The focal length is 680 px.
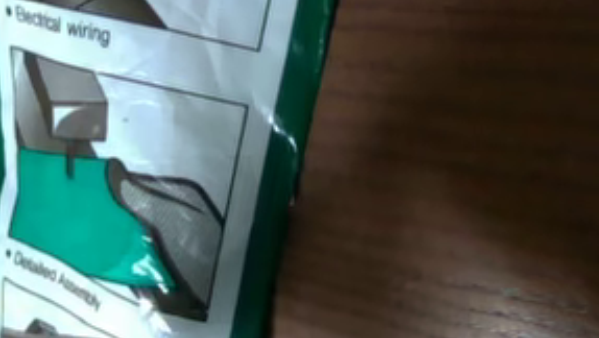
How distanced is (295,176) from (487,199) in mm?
34

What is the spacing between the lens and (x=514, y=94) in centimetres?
10.0

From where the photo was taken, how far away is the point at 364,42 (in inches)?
4.36

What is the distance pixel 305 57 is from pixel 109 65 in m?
0.034

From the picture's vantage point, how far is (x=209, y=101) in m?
0.116

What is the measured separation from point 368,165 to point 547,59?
3.2 cm

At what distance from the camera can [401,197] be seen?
0.110 m

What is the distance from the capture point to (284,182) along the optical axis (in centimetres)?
11.8

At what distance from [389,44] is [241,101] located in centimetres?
2.6

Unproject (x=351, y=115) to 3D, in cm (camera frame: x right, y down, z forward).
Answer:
(0.9, -0.9, 11.3)

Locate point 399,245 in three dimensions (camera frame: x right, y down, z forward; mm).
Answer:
(16, 13, 111)

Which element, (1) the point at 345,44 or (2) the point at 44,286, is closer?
(1) the point at 345,44

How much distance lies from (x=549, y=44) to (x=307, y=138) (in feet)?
0.137

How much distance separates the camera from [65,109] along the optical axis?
12.4 centimetres

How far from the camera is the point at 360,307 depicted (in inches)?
4.53

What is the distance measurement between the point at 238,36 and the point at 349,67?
1.9 centimetres

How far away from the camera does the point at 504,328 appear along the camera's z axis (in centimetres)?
10.3

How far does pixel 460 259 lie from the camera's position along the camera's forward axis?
0.346 ft

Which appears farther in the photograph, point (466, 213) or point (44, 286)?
point (44, 286)

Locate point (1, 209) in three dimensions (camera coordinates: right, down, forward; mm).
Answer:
(-61, 9, 140)
